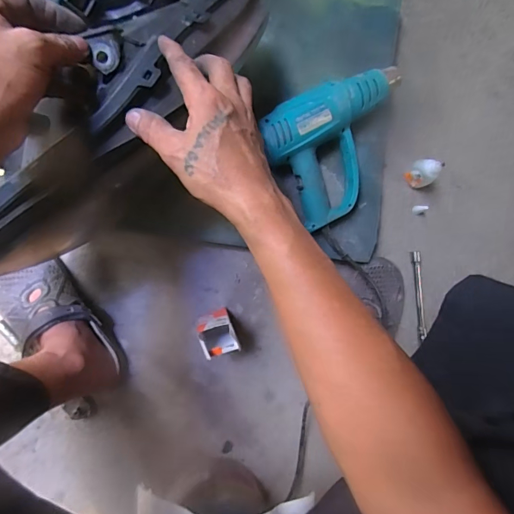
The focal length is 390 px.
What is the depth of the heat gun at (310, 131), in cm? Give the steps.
Edges: (265, 151), (400, 78)
Real size ≈ 23.5 cm
Size in pixels = sqrt((400 - 265)^2 + (151 - 78)^2) = 153 px
Distance = focal length * real size / size in pixels = 390 * 23.5 / 153 = 59.9 cm
